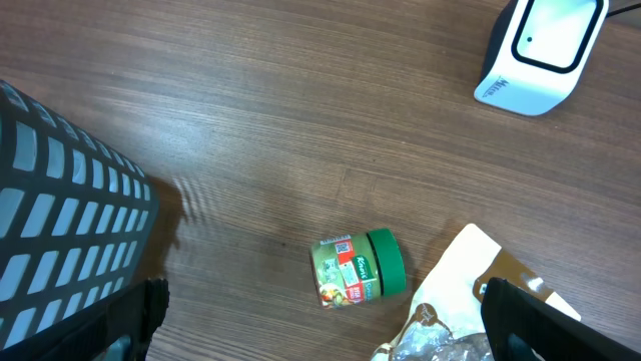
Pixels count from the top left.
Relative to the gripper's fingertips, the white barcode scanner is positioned 9.3 in right, 2.6 in up and 11.8 in forward.
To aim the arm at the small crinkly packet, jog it 5.3 in right and 9.3 in down.
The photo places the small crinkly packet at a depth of 14.0 in.
